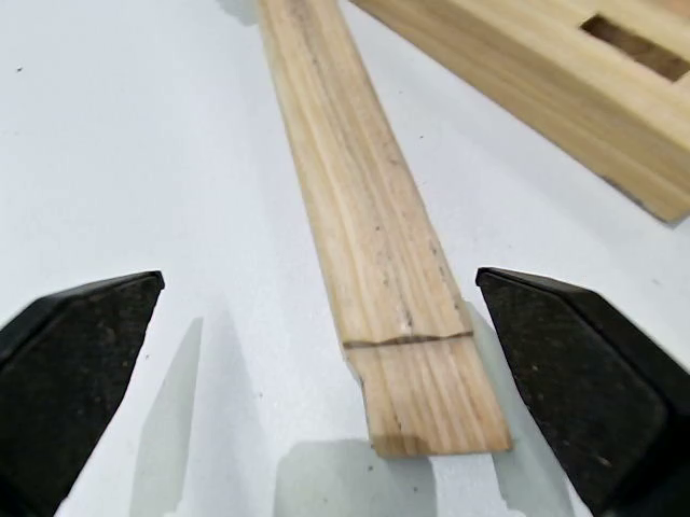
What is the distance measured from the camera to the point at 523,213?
0.416 feet

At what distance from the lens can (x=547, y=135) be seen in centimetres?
14.1

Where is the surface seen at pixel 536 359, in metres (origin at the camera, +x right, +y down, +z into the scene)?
(0.043, 0.019, 0.073)

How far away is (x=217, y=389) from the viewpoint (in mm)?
109

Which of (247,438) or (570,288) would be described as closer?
(570,288)

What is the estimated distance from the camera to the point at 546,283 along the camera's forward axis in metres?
0.07

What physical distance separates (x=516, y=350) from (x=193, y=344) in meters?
0.10

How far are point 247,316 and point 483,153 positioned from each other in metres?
0.12

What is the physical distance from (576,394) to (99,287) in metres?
0.10

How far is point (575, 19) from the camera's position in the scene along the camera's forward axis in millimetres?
133

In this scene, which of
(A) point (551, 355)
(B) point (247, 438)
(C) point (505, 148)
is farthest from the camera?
(C) point (505, 148)

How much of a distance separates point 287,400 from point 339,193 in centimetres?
7.4

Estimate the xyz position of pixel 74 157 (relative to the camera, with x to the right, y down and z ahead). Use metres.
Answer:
(-0.134, -0.058, 0.161)

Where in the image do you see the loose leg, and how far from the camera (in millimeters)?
(367, 217), 115 millimeters

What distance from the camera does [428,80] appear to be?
0.533 feet

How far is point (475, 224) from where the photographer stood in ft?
0.41

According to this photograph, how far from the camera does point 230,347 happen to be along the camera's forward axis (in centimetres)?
11.4

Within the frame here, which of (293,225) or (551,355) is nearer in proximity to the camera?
(551,355)
